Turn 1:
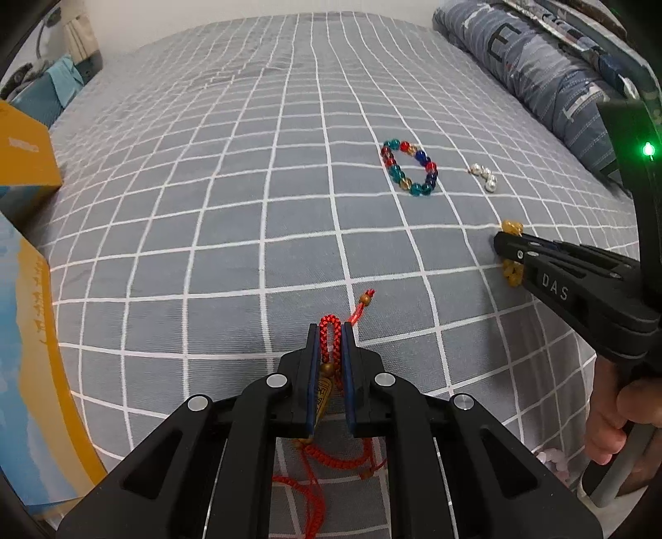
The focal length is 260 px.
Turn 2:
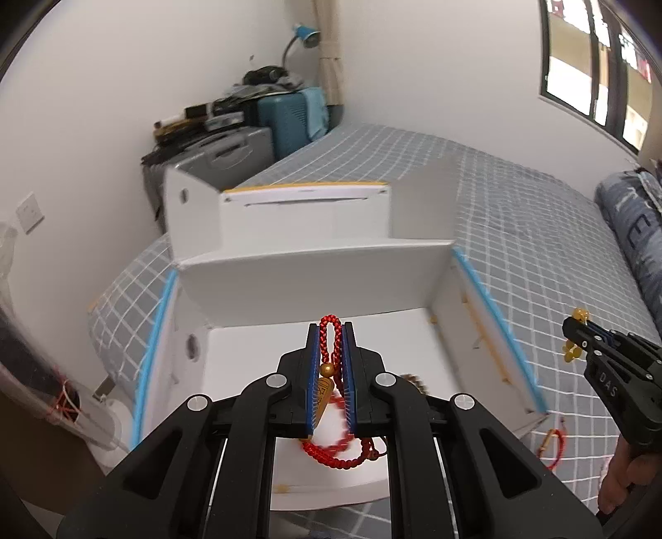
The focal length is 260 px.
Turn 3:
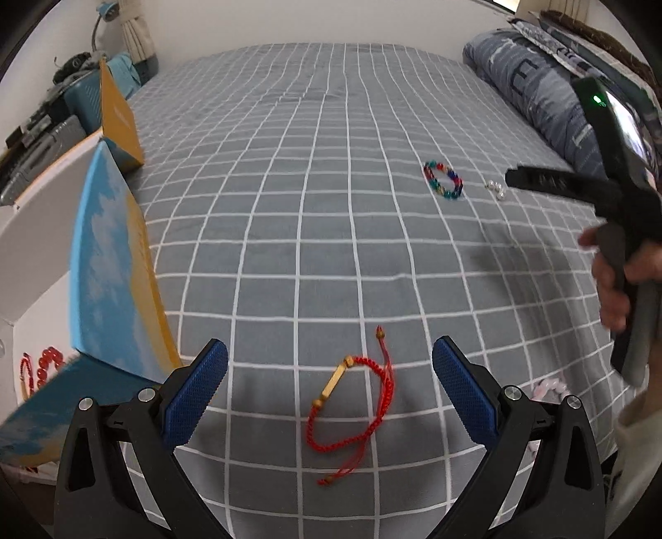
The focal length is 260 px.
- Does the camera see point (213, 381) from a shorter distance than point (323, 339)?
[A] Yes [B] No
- A
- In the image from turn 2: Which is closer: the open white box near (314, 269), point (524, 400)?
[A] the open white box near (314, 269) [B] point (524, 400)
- B
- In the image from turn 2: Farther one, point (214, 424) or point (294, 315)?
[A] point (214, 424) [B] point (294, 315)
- B
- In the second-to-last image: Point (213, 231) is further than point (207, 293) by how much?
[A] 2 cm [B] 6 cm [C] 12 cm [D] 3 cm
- C
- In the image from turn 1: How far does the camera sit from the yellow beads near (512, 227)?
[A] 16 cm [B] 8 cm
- A
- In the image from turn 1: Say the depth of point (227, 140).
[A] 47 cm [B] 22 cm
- B
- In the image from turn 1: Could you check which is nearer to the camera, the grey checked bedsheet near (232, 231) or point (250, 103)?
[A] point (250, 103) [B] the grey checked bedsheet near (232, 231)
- B
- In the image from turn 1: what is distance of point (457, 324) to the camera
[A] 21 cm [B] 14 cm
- B
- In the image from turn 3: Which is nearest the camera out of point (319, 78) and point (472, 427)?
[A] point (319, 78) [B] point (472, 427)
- B
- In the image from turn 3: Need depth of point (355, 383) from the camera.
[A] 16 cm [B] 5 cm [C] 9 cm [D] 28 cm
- A
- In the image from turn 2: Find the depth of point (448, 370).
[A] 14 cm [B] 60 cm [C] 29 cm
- C
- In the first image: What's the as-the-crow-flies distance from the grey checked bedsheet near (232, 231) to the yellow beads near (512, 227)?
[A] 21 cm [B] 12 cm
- A
